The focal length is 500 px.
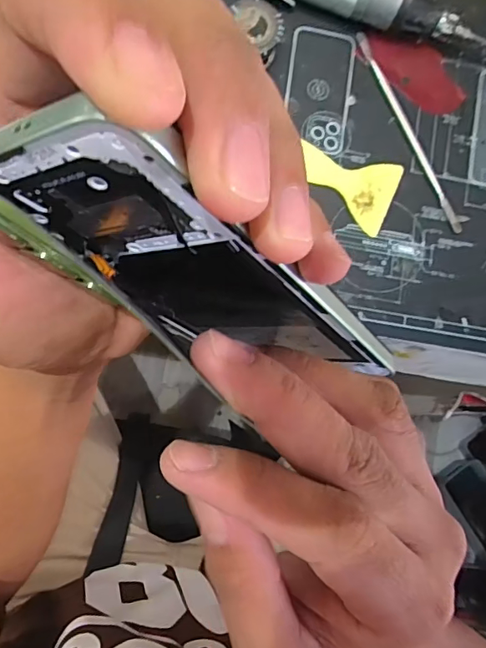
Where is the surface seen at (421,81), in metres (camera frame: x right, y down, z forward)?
(0.128, -0.172, 0.415)

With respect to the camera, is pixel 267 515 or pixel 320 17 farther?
pixel 320 17

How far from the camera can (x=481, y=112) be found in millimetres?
422

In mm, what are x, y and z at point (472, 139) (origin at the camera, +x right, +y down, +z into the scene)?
(167, -132, 417)

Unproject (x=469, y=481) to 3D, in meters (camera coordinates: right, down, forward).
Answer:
(0.496, 0.354, 1.119)

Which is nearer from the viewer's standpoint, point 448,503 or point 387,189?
point 387,189

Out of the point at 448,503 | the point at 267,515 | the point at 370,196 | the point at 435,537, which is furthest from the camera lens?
the point at 448,503

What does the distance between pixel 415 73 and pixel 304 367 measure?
340mm

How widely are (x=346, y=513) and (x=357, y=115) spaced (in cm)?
34.1

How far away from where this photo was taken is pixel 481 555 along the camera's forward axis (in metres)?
1.095

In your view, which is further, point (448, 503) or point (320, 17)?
point (448, 503)

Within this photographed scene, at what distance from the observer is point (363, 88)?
0.405 metres

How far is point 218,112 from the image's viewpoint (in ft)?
0.321

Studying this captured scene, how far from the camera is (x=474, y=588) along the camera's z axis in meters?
1.099

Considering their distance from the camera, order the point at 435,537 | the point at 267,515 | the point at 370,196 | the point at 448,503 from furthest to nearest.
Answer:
the point at 448,503, the point at 370,196, the point at 435,537, the point at 267,515

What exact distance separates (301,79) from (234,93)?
0.331m

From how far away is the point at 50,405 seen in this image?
0.705ft

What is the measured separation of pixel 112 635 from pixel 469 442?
42.78 inches

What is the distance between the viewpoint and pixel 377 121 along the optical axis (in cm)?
40.4

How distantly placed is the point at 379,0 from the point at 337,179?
0.380 ft

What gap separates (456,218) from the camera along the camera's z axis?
1.307 feet

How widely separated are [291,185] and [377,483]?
0.266ft

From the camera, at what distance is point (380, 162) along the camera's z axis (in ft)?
1.308
